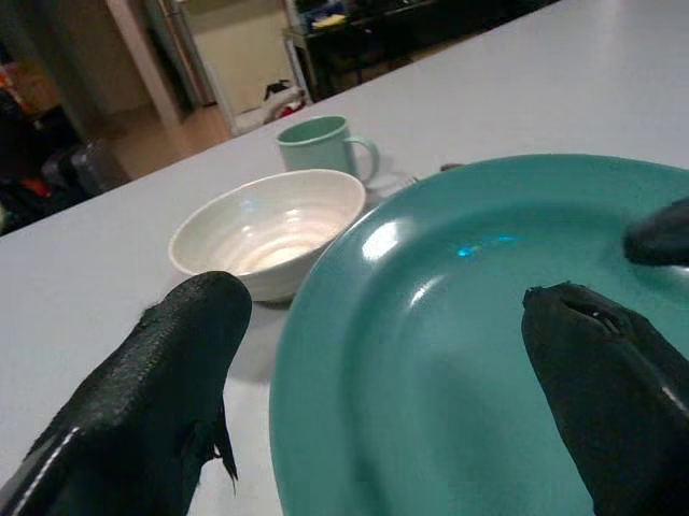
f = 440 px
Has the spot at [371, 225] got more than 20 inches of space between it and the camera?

No.

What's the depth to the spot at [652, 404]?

2.5 inches.

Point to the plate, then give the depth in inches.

[463, 354], 7.5 inches

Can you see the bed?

No.

